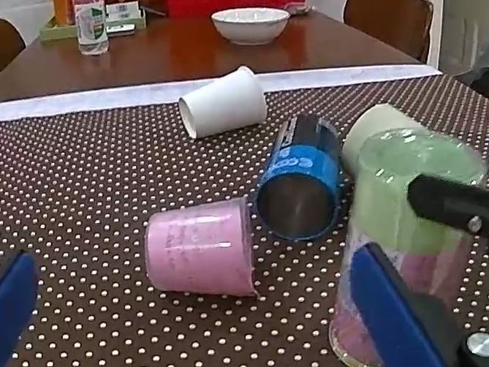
**Question:** Quick check: width of the pink cup at [197, 248]?
a: 4 centimetres
b: 7 centimetres
**Answer:** b

**Question:** Next: the spray bottle or the pink cup at [197, 248], which is closer to the camera?
a: the pink cup
b: the spray bottle
**Answer:** a

**Question:** Could you check which is nearer to the camera, the white bowl or the white paper cup at [230, 102]?
a: the white bowl
b: the white paper cup
**Answer:** b

